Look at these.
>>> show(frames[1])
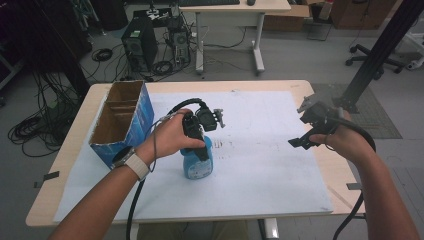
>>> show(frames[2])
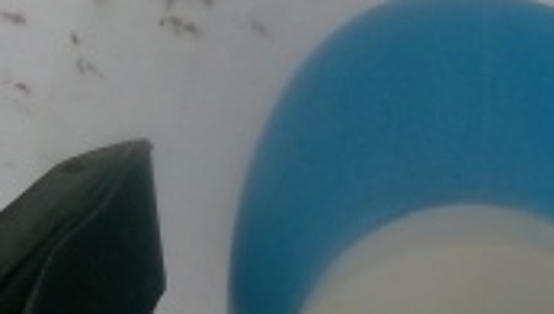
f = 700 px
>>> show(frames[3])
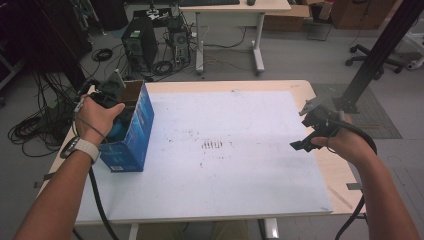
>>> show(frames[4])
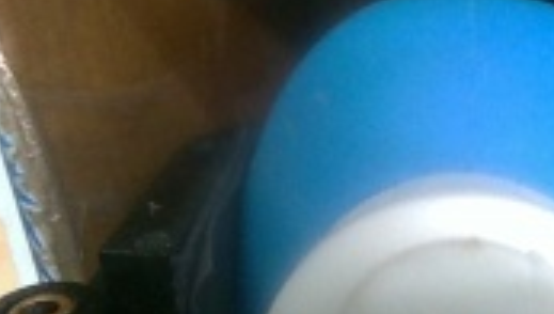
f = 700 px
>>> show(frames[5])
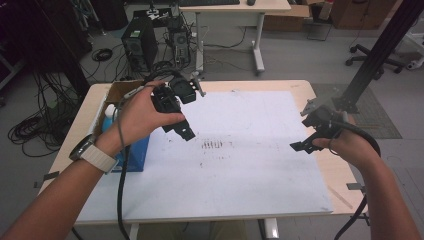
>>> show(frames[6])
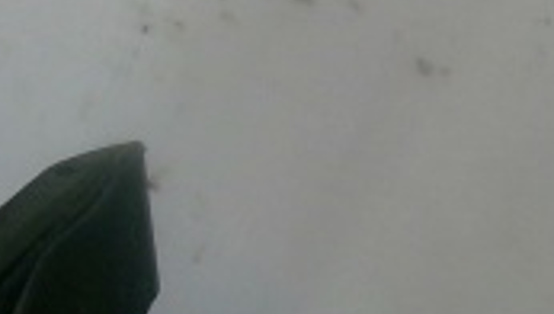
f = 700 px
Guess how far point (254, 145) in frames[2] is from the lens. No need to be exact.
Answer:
~242 mm
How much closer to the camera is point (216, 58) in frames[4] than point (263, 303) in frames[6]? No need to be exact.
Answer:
199 mm
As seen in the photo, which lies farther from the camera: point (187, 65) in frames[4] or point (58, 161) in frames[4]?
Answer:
Point (187, 65) in frames[4]
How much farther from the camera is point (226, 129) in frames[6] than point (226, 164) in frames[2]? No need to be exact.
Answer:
99 mm
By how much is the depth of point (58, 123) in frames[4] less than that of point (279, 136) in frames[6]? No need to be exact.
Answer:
241 mm
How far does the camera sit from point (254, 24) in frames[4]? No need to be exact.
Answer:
~178 mm
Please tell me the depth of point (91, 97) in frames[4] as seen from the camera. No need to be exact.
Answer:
~105 mm
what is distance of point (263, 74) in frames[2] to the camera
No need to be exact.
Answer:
~238 mm
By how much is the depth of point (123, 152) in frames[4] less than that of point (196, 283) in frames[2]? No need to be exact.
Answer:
166 mm
